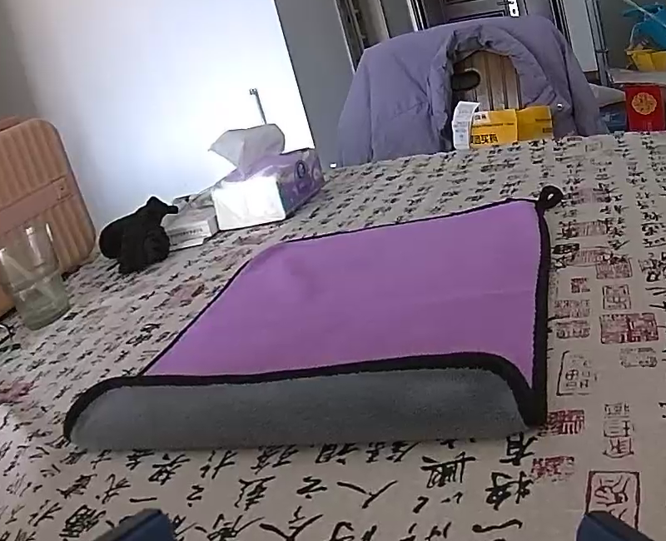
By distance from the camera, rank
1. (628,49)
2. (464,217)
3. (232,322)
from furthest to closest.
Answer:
(628,49)
(464,217)
(232,322)

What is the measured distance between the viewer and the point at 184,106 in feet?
11.191

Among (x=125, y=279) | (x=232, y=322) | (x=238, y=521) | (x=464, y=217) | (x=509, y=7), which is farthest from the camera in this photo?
(x=509, y=7)

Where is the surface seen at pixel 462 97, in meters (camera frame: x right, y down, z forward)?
(0.270, -0.378, 1.280)

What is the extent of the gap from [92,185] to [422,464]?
406.2cm

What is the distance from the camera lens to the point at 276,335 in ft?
1.490

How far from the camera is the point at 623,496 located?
222mm

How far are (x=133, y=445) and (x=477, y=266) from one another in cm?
28.1

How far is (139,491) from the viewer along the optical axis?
326mm

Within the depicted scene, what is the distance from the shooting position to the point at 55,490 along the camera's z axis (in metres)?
0.341

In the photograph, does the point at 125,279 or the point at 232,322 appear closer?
the point at 232,322

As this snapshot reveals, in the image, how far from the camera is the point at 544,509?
0.231 meters

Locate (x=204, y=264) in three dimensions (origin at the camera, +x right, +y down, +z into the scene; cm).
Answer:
(-14.8, -0.9, 70.8)

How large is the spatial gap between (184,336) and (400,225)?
0.242 metres

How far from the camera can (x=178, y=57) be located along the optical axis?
10.774ft

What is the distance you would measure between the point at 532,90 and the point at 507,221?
0.731 meters

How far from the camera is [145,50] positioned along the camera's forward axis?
334.1 centimetres

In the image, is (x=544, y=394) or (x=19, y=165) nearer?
(x=544, y=394)

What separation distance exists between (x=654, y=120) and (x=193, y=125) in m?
2.462

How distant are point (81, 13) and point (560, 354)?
386.7 centimetres

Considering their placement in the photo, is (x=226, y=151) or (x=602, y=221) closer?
(x=602, y=221)

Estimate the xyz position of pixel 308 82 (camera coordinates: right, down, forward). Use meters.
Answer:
(-0.142, -1.021, 3.255)

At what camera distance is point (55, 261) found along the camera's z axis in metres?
0.695
